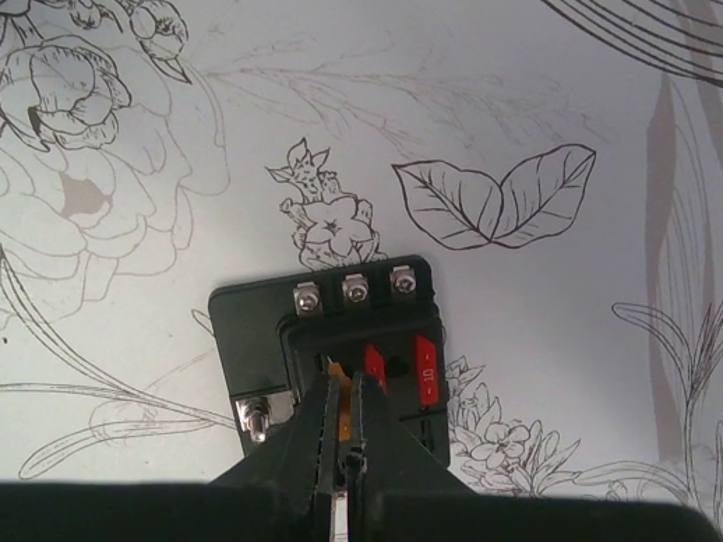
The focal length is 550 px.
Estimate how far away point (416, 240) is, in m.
0.18
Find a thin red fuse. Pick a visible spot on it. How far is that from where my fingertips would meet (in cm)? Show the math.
Where the fingertips would meet: pixel (329, 386), depth ≈ 14.9 cm
Thin red fuse: pixel (425, 348), depth ≈ 16.7 cm
Forward = object depth - fingertip depth = 16.7 - 14.9 = 1.8 cm
Right of the fingertips ≈ 2.8 cm
Down from the fingertips ≈ -0.9 cm
Distance = √(forward² + right² + down²) = √(1.8² + 2.8² + (-0.9)²) = 3.4 cm
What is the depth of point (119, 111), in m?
0.15
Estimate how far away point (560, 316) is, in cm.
19.6
